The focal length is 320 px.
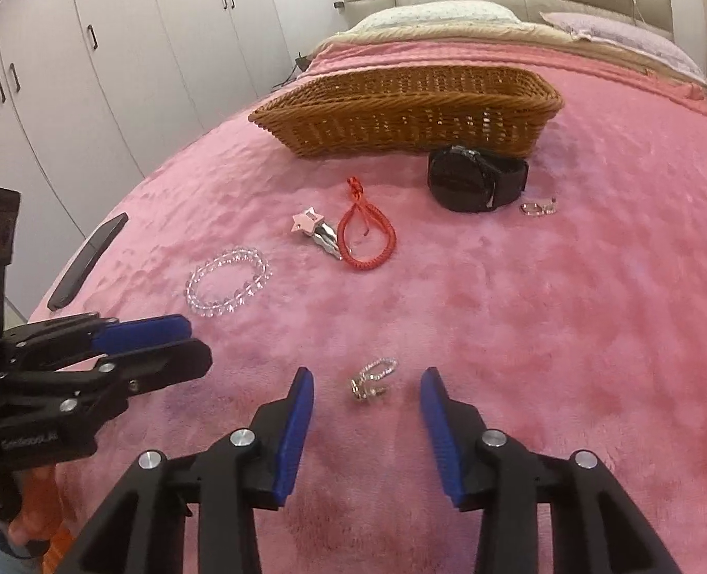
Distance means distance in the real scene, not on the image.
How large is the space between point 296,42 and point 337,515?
2299 millimetres

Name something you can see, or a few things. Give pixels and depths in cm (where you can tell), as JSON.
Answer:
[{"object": "small silver earring", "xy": [372, 378], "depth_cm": 12.7}, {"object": "dark phone", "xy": [89, 260]}]

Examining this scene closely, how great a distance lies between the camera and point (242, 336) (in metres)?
0.16

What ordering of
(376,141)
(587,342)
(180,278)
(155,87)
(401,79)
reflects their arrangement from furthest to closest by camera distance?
(155,87) → (401,79) → (376,141) → (180,278) → (587,342)

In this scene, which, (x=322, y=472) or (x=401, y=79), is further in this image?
(x=401, y=79)

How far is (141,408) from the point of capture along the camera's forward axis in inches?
5.46

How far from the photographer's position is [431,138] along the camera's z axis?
0.798ft

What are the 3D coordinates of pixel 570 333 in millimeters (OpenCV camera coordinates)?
(95, 20, 116)

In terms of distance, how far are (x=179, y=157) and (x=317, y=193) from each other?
436 mm

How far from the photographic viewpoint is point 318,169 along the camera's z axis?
0.909ft

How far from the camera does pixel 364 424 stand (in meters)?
0.11

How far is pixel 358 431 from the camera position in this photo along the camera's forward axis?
11.2cm

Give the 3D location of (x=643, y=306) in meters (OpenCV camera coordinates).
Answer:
(0.146, 0.008, 0.111)

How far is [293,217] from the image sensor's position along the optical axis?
0.749ft

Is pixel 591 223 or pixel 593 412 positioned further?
pixel 591 223

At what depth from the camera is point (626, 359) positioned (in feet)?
0.32

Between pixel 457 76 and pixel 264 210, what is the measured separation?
0.28 meters

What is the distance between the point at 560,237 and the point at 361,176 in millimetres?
159
